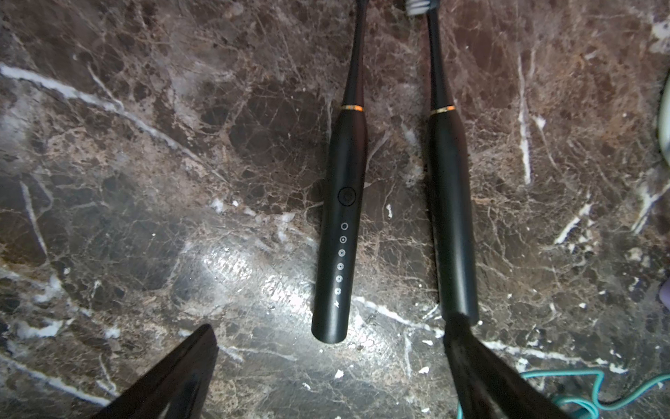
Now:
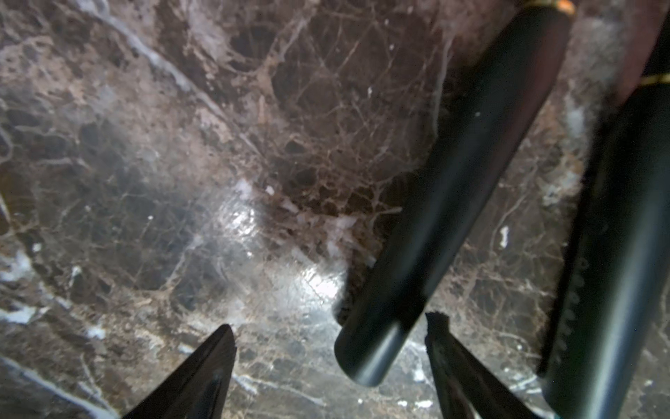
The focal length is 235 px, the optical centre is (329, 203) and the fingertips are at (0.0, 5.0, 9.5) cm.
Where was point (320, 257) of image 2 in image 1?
[274, 243]
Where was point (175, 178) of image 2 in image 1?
[170, 205]
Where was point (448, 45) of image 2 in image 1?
[329, 105]
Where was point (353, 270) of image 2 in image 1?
[298, 249]
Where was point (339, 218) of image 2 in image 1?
[283, 215]
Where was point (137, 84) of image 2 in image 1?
[142, 148]
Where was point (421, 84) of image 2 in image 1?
[318, 127]
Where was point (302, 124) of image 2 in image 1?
[251, 159]
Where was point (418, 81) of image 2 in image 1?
[316, 126]
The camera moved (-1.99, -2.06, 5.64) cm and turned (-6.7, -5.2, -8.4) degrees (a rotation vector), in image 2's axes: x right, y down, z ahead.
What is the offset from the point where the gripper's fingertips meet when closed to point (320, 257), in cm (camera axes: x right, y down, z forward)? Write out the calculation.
Same point in image 1: (274, 243)
Lens distortion: small
Corrected for the turn = (274, 243) rotated by (6.7, 5.2, 8.4) degrees = (293, 208)
Disparity in y = 208 - 257 = -49 px
Pixels from centre = 208 - 203 = 5 px
Depth = (focal length * move down - pixels from centre * move ahead) / disparity = (235 * (-2.06) - 5 * 5.64) / (-49) = (-484.1 - 28.2) / (-49) = -512.3 / (-49) = 10.5 cm
Right of the camera ~ -0.4 cm
Down from the camera ~ 2.2 cm
Offset = (right, down, depth) - fingertips = (-0.4, 2.2, 10.5) - (0.0, 5.0, 9.5) = (-0.4, -2.8, 1.0) cm
Would the fingertips close on that exact spot? no
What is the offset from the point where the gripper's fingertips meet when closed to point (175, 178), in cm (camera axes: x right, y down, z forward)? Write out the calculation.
Same point in image 1: (170, 205)
Lens distortion: small
Corrected for the turn = (170, 205) rotated by (6.7, 5.2, 8.4) degrees = (201, 157)
Disparity in x = 201 - 175 = 26 px
Pixels from centre = 201 - 329 = -128 px
Depth = (focal length * move right - pixels from centre * move ahead) / disparity = (235 * (-1.99) - (-128) * 5.64) / 26 = (-467.65 - (-721.92)) / 26 = 254.27 / 26 = 9.8 cm
Right of the camera = (x - centre x) * depth / focal length = (175 - 329) * 9.8 / 235 = -6.4 cm
Down from the camera = (y - centre y) * depth / focal length = (178 - 203) * 9.8 / 235 = -1.0 cm
Offset = (right, down, depth) - fingertips = (-6.4, -1.0, 9.8) - (0.0, 5.0, 9.5) = (-6.4, -6.0, 0.3) cm
Would the fingertips close on that exact spot? no
